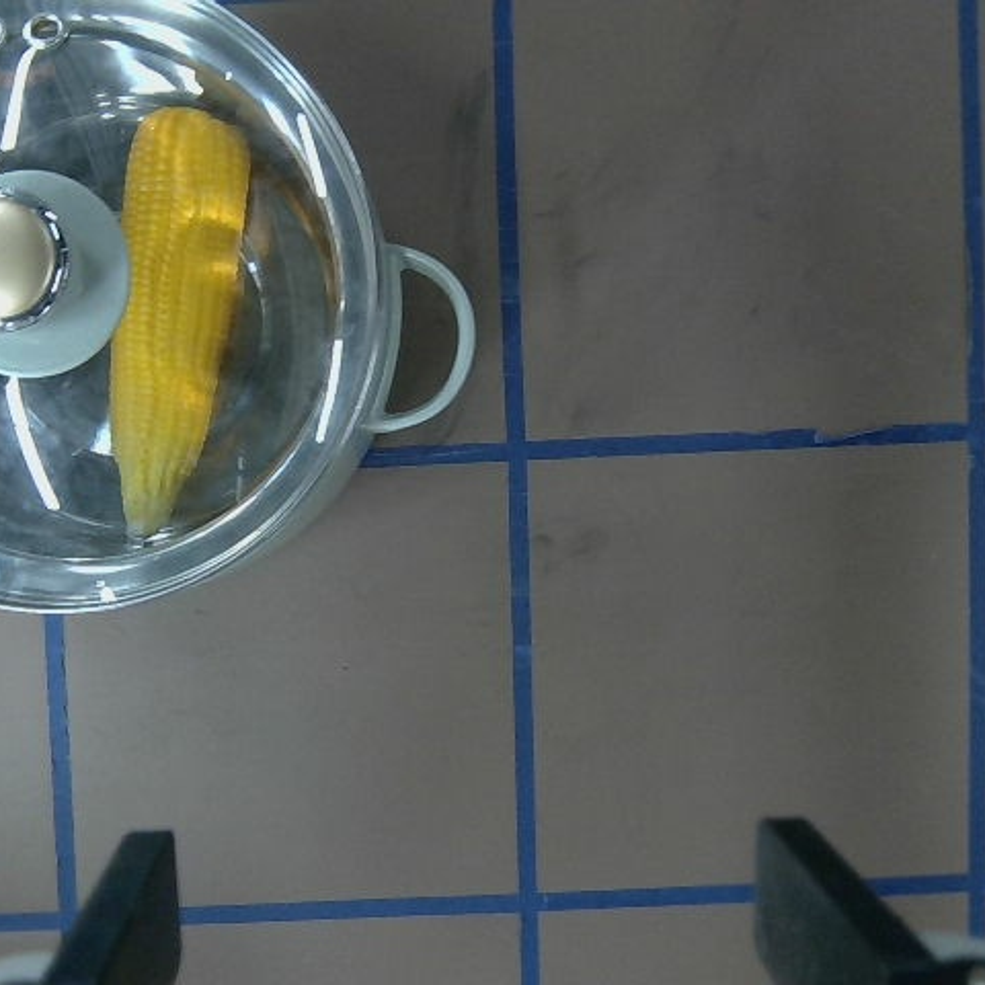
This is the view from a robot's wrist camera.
Operator: Which way should I jog the tool to line it up with the corn, left or right? Answer in a sentence.
Robot: To reach the corn, the hand has to go left.
Operator: How far ahead of the fingertips is the corn, measured along the gripper's pointing direction? Answer in a sentence.
Robot: The approach-axis offset between the TCP and the corn is 24.2 cm.
Operator: How far above or below the gripper's pointing line does the corn sit in the in-hand camera? Answer in a sentence.
Robot: Aligning the fingers with the corn, as seen in the wrist camera, takes a vertical move of 17.1 cm up.
